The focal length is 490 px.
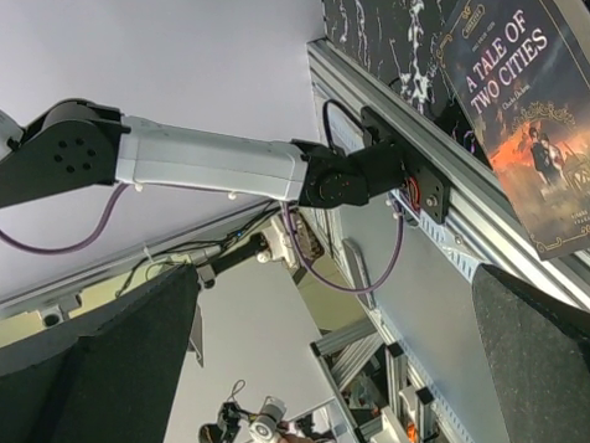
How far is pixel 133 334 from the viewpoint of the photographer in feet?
0.354

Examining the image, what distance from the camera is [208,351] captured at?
2574 millimetres

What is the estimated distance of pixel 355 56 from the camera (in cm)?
64.4

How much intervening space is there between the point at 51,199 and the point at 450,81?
2.184 feet

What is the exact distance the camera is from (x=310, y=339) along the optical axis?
266.7 cm

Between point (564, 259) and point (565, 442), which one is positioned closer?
point (565, 442)

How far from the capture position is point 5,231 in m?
0.824

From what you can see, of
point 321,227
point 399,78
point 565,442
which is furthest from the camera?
point 321,227

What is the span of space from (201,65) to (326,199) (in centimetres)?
34.8

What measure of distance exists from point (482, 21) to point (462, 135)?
0.140 metres

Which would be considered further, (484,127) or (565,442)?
(484,127)

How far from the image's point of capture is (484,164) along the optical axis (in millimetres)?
453

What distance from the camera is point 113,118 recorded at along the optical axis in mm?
492

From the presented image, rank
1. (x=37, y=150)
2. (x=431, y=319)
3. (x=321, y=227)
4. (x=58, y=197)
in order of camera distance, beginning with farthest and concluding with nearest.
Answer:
(x=321, y=227) → (x=58, y=197) → (x=431, y=319) → (x=37, y=150)

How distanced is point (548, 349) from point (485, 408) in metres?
0.649

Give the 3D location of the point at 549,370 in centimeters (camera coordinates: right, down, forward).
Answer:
(5.0, 2.9, 9.1)

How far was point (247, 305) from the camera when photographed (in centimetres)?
276.0

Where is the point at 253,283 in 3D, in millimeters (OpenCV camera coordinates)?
(-234, 356, 2853)

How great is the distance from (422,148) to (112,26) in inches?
18.09

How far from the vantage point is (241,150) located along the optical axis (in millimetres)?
514

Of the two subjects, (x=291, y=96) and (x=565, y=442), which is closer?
(x=565, y=442)

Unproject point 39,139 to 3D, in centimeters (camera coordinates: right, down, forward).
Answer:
(-21.5, -6.9, 42.5)

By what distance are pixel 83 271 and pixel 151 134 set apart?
1.777 feet
